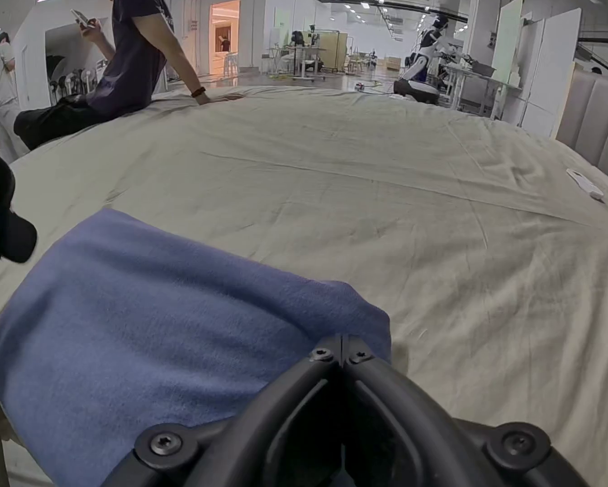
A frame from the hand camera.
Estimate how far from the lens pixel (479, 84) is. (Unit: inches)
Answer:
Close to 137.0 in.
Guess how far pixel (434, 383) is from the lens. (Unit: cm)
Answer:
Roughly 11.8 cm from the viewpoint.
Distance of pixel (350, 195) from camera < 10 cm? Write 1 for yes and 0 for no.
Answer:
0
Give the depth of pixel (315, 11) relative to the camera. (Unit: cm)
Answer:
I'd say 503.0 cm.
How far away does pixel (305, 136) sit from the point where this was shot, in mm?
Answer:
405 mm from the camera.
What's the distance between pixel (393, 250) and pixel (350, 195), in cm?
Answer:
8.7 cm or so.
